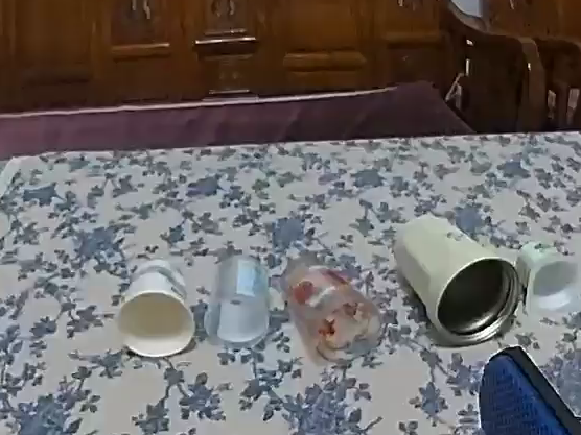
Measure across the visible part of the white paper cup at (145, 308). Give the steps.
Physical size ≈ 6.3 cm
Opposite edges: (119, 308), (189, 308)
Size in pixels = 189 - 119 = 70 px
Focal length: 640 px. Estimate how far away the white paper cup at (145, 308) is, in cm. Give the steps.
Depth = focal length · physical size / size in pixels = 640 · 6.3 / 70 = 57.6 cm
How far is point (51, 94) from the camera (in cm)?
168.6
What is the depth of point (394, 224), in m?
0.775
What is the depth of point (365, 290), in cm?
65.4
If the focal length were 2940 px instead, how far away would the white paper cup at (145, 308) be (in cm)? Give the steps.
Depth = focal length · physical size / size in pixels = 2940 · 6.3 / 70 = 264.6 cm
